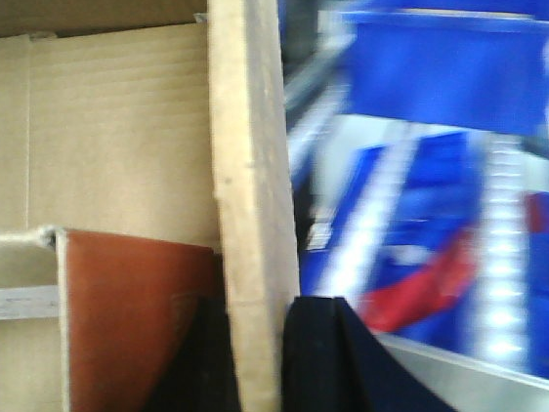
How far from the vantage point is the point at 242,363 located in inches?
3.13

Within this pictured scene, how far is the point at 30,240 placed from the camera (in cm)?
10.0

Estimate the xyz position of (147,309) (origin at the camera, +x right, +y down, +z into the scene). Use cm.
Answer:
(-3.3, 2.7, 12.5)

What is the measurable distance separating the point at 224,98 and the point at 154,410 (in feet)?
0.167

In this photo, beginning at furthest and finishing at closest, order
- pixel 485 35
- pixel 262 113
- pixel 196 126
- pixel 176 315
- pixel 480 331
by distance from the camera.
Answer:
pixel 485 35
pixel 480 331
pixel 196 126
pixel 176 315
pixel 262 113

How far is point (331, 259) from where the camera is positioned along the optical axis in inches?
20.45

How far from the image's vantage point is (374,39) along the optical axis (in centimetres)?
73.1

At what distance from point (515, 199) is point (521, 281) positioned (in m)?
0.216

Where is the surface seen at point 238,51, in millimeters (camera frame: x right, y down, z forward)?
(-6, -27, 84)

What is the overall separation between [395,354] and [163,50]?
26.2cm

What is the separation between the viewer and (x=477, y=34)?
674mm

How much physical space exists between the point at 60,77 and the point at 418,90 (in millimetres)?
578

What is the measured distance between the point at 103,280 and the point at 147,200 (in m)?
0.178

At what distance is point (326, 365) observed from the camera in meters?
0.086

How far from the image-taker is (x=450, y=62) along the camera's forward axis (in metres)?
0.704

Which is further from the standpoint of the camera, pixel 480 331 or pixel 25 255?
pixel 480 331

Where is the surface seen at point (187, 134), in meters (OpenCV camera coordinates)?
(-0.052, -0.043, 0.286)

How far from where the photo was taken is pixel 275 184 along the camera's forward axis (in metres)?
0.115

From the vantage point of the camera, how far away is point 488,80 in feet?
2.280

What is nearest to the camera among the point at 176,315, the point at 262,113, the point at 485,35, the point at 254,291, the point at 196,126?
the point at 254,291

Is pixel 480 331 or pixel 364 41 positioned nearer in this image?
pixel 480 331

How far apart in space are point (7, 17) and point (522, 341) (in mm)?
446

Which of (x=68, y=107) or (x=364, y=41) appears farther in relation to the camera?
(x=364, y=41)
